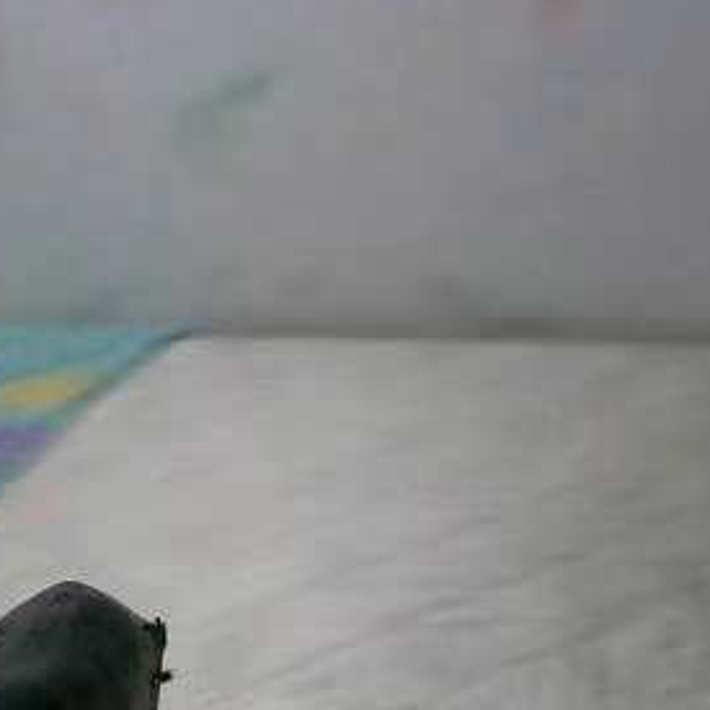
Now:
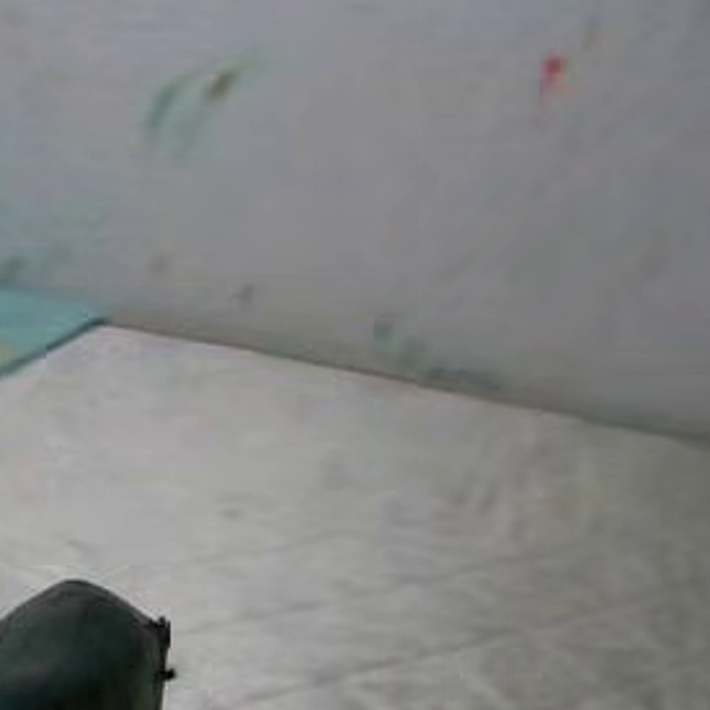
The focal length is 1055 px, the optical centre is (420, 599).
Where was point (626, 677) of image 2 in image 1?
[696, 581]
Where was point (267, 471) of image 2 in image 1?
[337, 445]
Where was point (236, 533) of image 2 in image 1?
[311, 506]
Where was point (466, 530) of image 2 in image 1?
[532, 468]
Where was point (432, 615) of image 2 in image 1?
[501, 551]
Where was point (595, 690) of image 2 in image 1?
[665, 597]
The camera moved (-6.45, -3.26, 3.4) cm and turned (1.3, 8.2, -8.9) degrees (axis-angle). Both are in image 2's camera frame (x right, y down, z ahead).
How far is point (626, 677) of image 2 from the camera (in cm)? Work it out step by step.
Match in image 1: (696, 581)
Lens distortion: small
Without the rotation = (696, 581) rotated by (-1.3, -8.2, 8.9) degrees = (538, 635)
Parallax in x = 538 - 626 = -88 px
Pixels from centre = 538 - 420 = 118 px
Depth = (focal length × move right - pixels from centre × move ahead) / parallax = (1055 × (-6.45) - 118 × 3.4) / (-88) = (-6804.75 - 401.2) / (-88) = -7205.95 / (-88) = 81.9 cm
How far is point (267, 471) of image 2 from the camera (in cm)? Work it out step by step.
Match in image 1: (337, 445)
Lens distortion: small
Without the rotation = (337, 445) rotated by (-1.3, -8.2, 8.9) degrees = (207, 443)
Parallax in x = 207 - 267 = -60 px
Pixels from centre = 207 - 420 = -213 px
Depth = (focal length × move right - pixels from centre × move ahead) / parallax = (1055 × (-6.45) - (-213) × 3.4) / (-60) = (-6804.75 - (-724.2)) / (-60) = -6080.55 / (-60) = 101.3 cm
